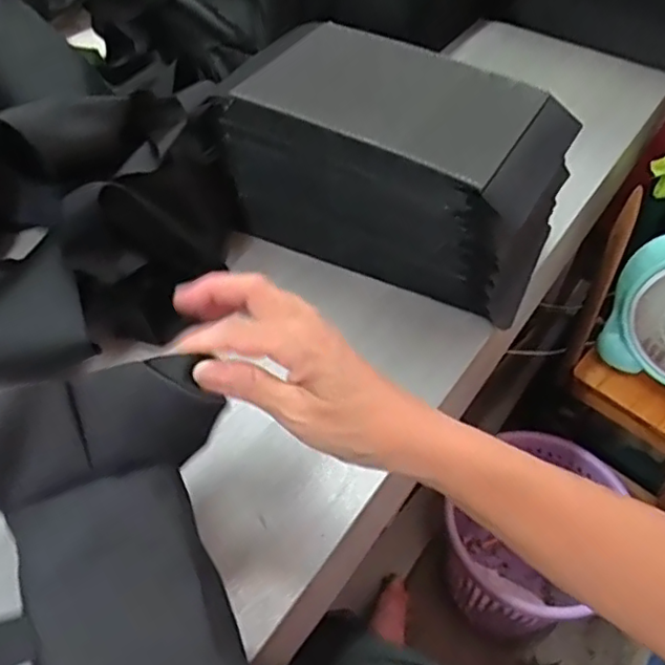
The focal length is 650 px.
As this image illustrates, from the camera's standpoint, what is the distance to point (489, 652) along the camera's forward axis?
108.0cm

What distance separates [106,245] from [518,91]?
34.2cm

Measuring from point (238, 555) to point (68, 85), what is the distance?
0.37m

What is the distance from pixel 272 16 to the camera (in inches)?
33.28

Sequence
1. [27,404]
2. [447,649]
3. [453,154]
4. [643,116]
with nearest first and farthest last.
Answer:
[27,404]
[453,154]
[643,116]
[447,649]

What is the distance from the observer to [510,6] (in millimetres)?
946

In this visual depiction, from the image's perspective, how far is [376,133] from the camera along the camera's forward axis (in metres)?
0.58

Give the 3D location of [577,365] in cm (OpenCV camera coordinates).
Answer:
(35.7, 4.8, 95.3)

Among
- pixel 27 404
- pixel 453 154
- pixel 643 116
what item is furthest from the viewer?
pixel 643 116

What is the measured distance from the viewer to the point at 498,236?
0.48 metres

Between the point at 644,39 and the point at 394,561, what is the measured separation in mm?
779

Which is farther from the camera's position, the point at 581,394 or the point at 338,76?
the point at 581,394

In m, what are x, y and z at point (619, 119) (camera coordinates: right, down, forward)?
(0.379, -0.282, 0.865)

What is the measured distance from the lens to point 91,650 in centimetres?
31.2

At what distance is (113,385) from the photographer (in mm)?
346

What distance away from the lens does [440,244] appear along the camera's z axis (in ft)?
1.69

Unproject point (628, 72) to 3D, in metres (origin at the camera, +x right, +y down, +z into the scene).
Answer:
(0.392, -0.344, 0.866)

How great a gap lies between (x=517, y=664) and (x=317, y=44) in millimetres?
996

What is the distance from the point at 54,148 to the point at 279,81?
0.701 feet

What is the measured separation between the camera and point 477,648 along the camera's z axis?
1082 mm

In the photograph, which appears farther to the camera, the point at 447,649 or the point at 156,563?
the point at 447,649

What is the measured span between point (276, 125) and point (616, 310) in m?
0.59

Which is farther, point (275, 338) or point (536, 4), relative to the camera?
point (536, 4)
